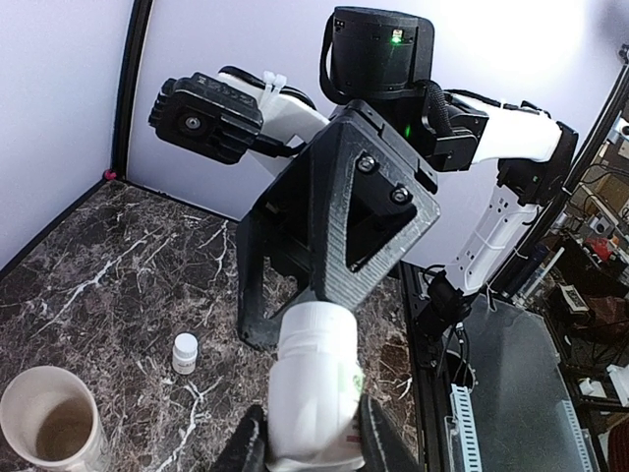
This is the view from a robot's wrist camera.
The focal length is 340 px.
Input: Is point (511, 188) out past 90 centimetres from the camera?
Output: No.
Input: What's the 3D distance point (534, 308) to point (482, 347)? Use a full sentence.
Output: The estimated distance from point (482, 347) to point (534, 308) is 38.0 centimetres.
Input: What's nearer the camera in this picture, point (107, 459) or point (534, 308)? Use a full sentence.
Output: Comparing how far point (107, 459) and point (534, 308) are from the camera, the nearer is point (107, 459).
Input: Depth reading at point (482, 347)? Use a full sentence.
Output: Relative to the camera, point (482, 347) sits at a depth of 65.2 centimetres.
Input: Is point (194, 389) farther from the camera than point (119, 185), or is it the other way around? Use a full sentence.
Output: For point (194, 389) versus point (119, 185), the deeper object is point (119, 185).
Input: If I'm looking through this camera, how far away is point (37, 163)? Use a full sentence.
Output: Looking through the camera, point (37, 163) is about 44.4 centimetres away.
